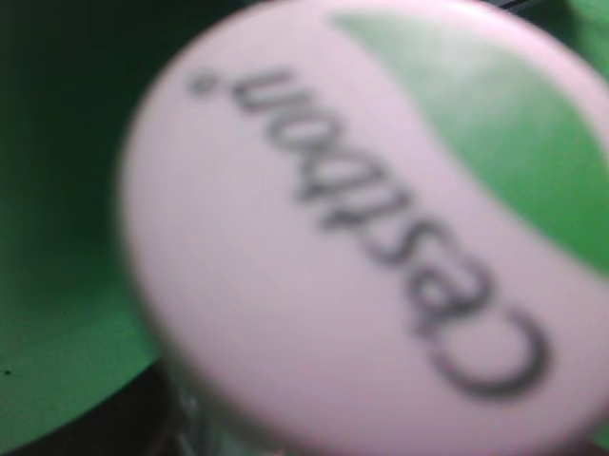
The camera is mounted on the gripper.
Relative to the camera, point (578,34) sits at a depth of 52 cm.
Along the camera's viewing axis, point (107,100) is 47 cm out.
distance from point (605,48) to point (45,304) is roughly 60 cm
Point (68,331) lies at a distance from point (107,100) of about 23 cm.
